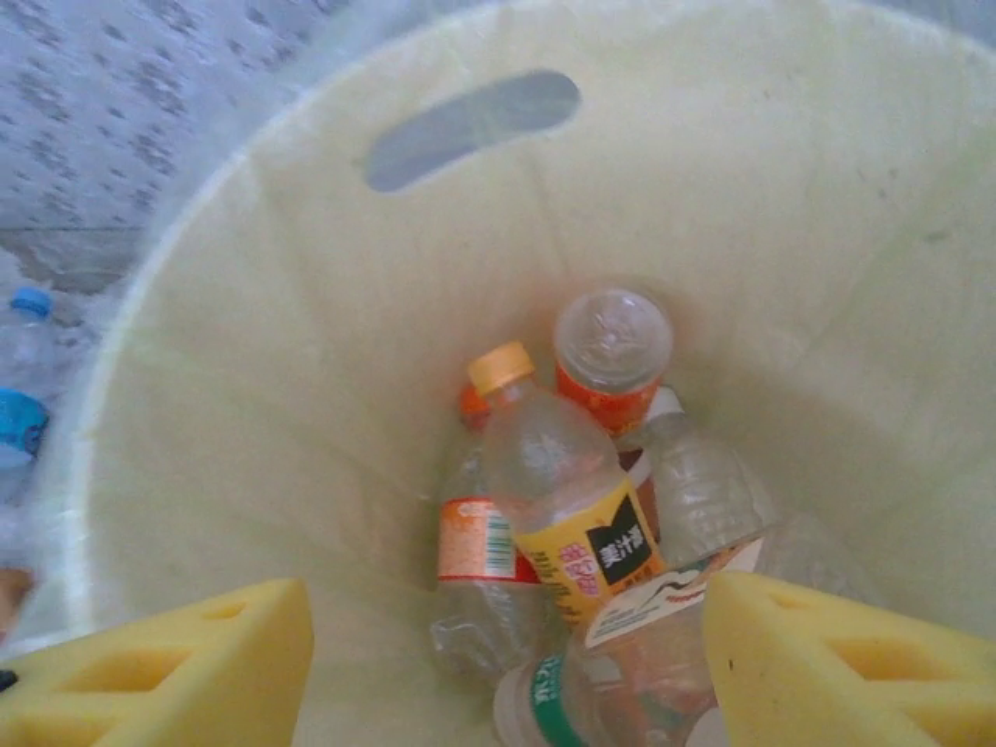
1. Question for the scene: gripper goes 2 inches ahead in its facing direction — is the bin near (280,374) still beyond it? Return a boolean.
True
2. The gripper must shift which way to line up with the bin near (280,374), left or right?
left
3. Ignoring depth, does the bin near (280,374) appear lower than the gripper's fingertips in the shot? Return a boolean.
False
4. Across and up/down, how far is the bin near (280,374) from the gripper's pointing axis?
3.3 inches to the left / 1.0 inches down
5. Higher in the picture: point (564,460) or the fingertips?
Point (564,460)
